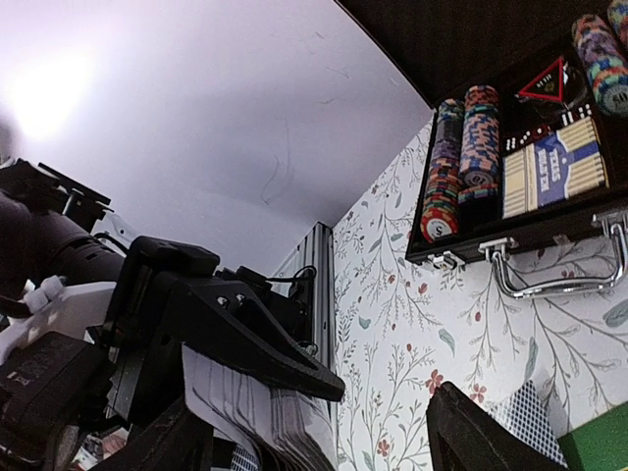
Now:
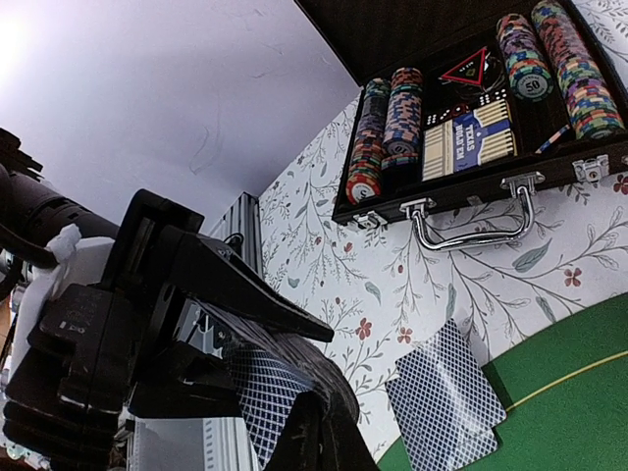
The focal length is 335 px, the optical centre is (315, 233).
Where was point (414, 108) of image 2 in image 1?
[491, 131]
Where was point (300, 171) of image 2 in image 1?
[375, 201]
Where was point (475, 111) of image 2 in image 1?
[558, 132]
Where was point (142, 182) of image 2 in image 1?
[212, 211]
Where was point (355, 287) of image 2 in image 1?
[428, 334]
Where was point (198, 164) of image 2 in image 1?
[270, 193]
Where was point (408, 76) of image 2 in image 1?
[482, 95]
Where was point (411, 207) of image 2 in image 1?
[491, 248]
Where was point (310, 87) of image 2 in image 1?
[381, 111]
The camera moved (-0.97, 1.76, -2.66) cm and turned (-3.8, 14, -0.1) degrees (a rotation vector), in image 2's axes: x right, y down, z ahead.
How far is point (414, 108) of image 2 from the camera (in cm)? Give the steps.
In image 1: (491, 131)
Lens distortion: too large to triangulate
Depth by eye: about 32.5 cm
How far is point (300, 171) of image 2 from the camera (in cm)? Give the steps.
In image 1: (375, 201)
Lens distortion: small
Corrected for the turn = (375, 201) rotated by (3.8, -14, 0.1) degrees = (293, 179)
Shift in y = 179 - 171 = 8 px, too small to triangulate
Depth by eye: about 52.6 cm
